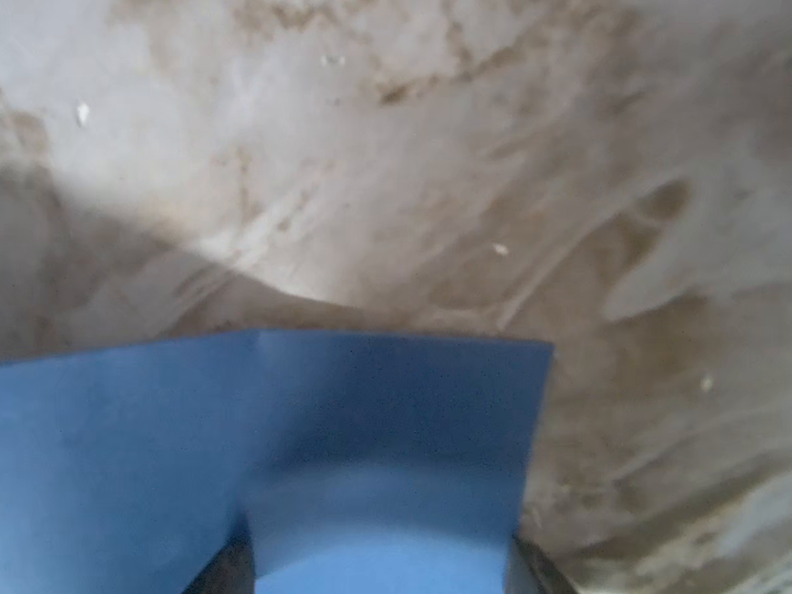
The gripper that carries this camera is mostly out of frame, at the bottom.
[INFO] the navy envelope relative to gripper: Left 0.2in, then up 1.1in, then forward 0.2in.
